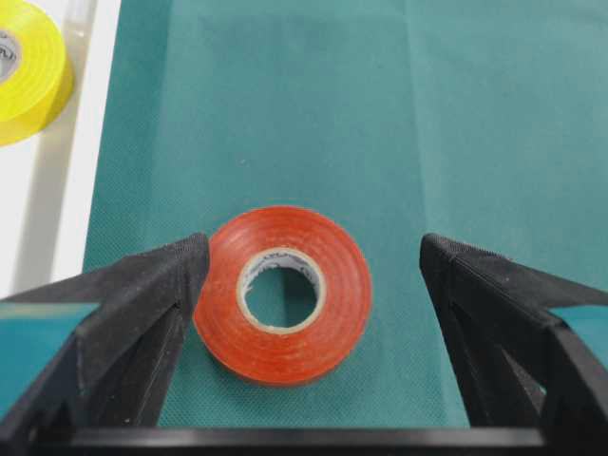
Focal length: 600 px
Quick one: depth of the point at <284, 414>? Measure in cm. 24.1
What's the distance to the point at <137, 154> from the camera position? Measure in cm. 28.4
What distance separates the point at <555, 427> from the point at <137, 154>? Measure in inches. 9.1
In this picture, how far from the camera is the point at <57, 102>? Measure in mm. 283
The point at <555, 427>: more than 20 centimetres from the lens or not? no
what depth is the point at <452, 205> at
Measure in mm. 280
